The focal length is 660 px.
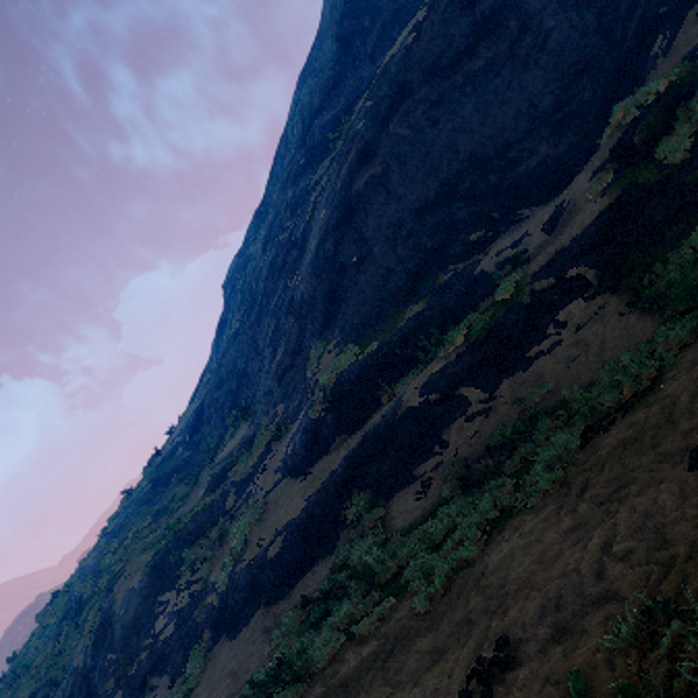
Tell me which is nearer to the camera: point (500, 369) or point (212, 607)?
point (500, 369)

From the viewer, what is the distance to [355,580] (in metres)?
10.8

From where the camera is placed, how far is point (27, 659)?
3226 cm

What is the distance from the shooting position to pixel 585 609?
14.3 feet

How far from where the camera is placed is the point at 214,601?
1722 cm

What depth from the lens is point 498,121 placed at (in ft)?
65.8

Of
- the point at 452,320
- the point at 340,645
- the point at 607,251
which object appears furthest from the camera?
the point at 452,320

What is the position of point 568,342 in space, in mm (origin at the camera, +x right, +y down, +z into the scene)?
(3744, -66, 11111)

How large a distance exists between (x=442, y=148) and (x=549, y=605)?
1769 centimetres

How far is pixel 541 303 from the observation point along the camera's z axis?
40.7 ft

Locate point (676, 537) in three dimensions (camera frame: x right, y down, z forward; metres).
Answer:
(2.24, 1.29, 4.21)

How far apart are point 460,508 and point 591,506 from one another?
3.69m

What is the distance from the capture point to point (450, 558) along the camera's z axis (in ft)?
23.9

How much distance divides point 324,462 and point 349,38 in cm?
2705

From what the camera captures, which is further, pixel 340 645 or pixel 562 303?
pixel 562 303

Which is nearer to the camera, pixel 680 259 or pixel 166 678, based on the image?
pixel 680 259

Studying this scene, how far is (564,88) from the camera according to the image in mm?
19293

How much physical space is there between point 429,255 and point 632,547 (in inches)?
575

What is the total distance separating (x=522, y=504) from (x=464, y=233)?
1179 cm

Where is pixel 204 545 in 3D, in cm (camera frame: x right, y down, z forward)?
(-444, 614, 2023)

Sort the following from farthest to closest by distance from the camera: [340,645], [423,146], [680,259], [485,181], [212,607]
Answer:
[423,146], [485,181], [212,607], [680,259], [340,645]

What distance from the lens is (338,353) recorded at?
62.9 feet

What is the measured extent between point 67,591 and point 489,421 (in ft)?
101
